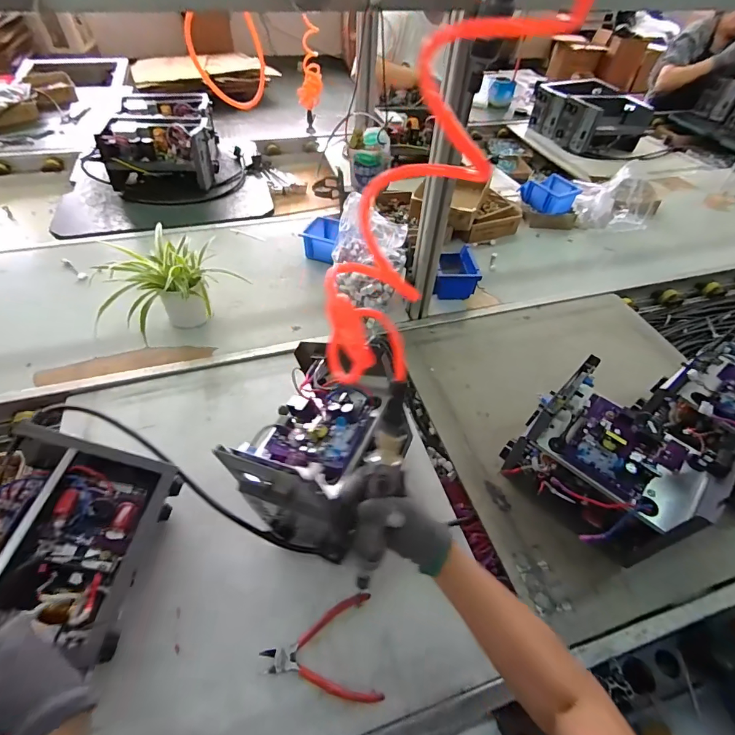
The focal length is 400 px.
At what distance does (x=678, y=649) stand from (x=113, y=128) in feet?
5.471

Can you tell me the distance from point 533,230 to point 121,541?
4.056ft

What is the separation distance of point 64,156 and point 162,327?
1098 millimetres

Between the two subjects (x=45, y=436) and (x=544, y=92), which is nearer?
(x=45, y=436)

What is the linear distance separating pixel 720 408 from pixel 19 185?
2.086m

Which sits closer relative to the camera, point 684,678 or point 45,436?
point 45,436

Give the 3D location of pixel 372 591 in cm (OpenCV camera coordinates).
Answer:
(0.6, 30.0, 53.3)

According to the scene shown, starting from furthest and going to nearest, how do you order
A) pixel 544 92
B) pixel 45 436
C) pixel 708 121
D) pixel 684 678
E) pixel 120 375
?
pixel 708 121
pixel 544 92
pixel 120 375
pixel 684 678
pixel 45 436

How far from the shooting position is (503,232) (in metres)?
1.133

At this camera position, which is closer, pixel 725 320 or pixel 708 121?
pixel 725 320

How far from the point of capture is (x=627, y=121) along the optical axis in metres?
1.556

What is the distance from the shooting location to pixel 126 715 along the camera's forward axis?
17.46 inches

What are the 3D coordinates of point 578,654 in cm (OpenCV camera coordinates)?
(27.0, 36.7, 50.7)

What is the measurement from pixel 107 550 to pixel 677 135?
2527 millimetres

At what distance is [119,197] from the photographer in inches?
47.87

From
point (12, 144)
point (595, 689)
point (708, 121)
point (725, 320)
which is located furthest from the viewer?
point (708, 121)

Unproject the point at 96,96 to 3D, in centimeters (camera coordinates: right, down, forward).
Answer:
(-121.5, -121.2, 177.8)

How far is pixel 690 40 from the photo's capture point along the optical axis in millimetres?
1838

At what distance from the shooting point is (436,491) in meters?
0.640

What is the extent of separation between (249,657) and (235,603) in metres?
0.068

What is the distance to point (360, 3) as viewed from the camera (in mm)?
455

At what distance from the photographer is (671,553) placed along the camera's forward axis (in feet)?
1.870

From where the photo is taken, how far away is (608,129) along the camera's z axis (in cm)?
152.5
